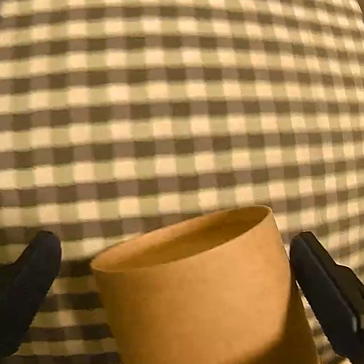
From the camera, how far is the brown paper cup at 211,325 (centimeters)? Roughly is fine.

8 cm.

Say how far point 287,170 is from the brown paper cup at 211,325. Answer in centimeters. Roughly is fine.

11 cm.

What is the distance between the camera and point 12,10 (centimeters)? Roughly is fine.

13 cm.

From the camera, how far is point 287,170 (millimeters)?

166 mm.

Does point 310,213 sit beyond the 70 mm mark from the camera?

Yes.

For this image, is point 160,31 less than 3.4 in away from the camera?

No.

